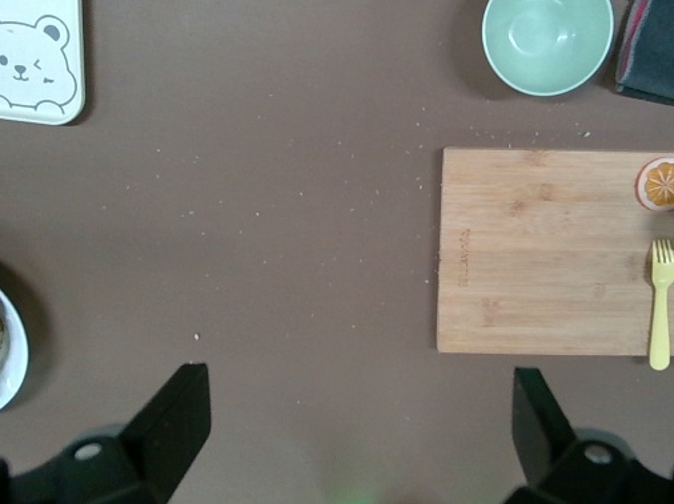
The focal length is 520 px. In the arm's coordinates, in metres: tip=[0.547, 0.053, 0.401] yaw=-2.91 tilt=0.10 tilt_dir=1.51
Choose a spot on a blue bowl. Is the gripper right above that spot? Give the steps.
Blue bowl: pixel (549, 13)
Where the gripper would land: (397, 168)
Error right in the image ~ 0.151 m
Error up in the image ~ 0.153 m
Image right, in the arm's axes = (cos(yaw), sin(yaw)) = (cos(-2.91), sin(-2.91)) = (-0.973, -0.230)
Image up, in the arm's axes = (-sin(yaw), cos(yaw)) = (0.230, -0.973)
Move = error right * image right + error up * image up = 0.151 * (-0.973, -0.230) + 0.153 * (0.230, -0.973) = (-0.112, -0.184) m
Target = tip + move = (0.547, 0.053) + (-0.112, -0.184) = (0.435, -0.131) m
Length of the move = sqrt((-0.112)**2 + (-0.184)**2) = 0.215 m
Lined up (within 0.02 m)? 0.215 >= 0.02, so no
